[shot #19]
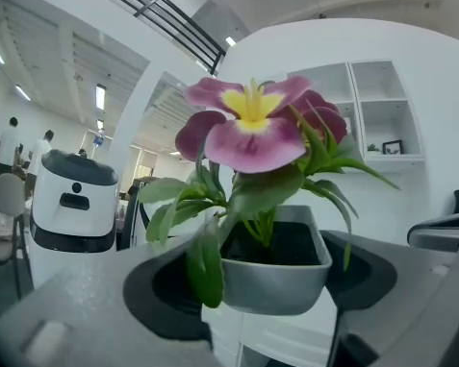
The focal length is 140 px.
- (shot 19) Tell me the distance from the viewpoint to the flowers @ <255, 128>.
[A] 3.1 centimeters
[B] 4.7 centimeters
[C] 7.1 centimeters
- [C] 7.1 centimeters
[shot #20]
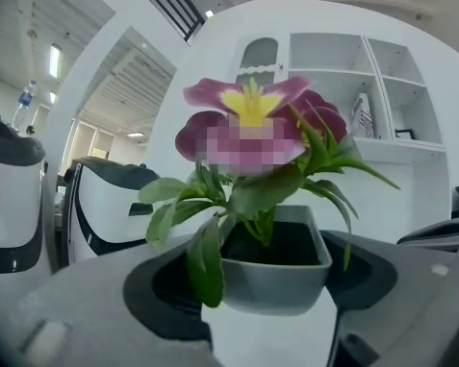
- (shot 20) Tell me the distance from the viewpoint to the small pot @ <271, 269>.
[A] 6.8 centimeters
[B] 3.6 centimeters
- [A] 6.8 centimeters
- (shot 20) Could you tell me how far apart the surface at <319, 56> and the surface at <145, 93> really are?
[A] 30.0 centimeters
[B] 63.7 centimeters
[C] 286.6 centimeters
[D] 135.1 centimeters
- [C] 286.6 centimeters
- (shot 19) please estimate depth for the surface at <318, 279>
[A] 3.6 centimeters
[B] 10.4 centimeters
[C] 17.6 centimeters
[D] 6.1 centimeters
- [D] 6.1 centimeters
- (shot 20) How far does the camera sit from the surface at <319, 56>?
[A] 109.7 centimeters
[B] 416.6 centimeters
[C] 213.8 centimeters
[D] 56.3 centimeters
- [D] 56.3 centimeters
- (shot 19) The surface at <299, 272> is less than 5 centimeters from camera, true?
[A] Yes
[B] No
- [B] No
